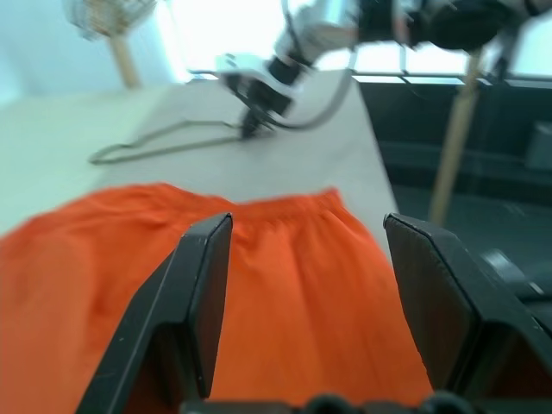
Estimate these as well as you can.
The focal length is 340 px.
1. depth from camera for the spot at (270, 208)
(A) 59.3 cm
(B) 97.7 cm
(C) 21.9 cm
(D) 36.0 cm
(D)
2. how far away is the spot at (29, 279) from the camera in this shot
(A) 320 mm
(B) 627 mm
(A)
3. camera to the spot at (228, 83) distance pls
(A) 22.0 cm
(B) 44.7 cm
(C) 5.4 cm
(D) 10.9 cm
(B)
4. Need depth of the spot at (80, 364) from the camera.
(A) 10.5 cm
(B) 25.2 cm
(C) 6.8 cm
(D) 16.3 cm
(B)
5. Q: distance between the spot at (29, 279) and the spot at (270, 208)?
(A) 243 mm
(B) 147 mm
(A)
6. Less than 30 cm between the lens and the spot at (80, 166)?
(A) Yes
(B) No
(B)
